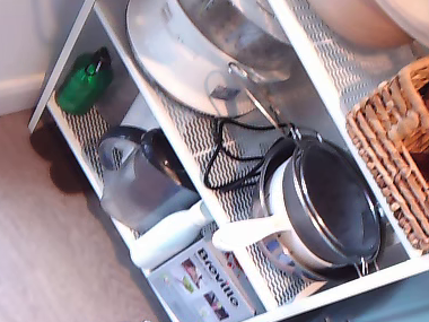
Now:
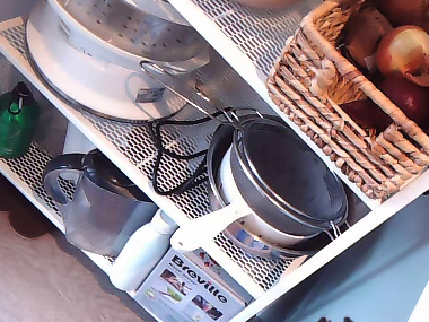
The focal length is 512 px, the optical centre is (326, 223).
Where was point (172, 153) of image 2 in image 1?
[227, 151]
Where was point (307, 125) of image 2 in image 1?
[374, 164]
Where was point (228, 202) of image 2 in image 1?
[271, 213]
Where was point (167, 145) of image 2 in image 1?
[225, 143]
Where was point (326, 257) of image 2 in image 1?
[349, 291]
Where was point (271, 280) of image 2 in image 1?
[286, 297]
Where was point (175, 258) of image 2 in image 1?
[201, 250]
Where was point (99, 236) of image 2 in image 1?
[132, 210]
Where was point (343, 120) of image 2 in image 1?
[411, 169]
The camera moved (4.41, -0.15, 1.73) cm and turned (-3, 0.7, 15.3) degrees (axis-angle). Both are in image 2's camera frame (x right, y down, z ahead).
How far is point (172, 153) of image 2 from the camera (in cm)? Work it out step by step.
In image 1: (227, 151)
Lens distortion: small
With the camera's turn undone = (227, 151) rotated by (3, -0.7, -15.3) degrees = (201, 153)
Disparity in x = 201 - 172 = 29 px
Pixels from centre = 201 - 326 = -125 px
Depth = (focal length * move right - pixels from centre * move ahead) / disparity = (512 * 4.41 - (-125) * 1.73) / 29 = (2257.92 - (-216.25)) / 29 = 2474.17 / 29 = 85.3 cm
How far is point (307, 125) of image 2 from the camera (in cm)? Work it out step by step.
In image 1: (374, 164)
Lens distortion: small
With the camera's turn undone = (374, 164) rotated by (3, -0.7, -15.3) degrees = (347, 127)
Disparity in x = 347 - 307 = 40 px
Pixels from centre = 347 - 326 = 21 px
Depth = (focal length * move right - pixels from centre * move ahead) / disparity = (512 * 4.41 - 21 * 1.73) / 40 = (2257.92 - 36.33) / 40 = 2221.59 / 40 = 55.5 cm
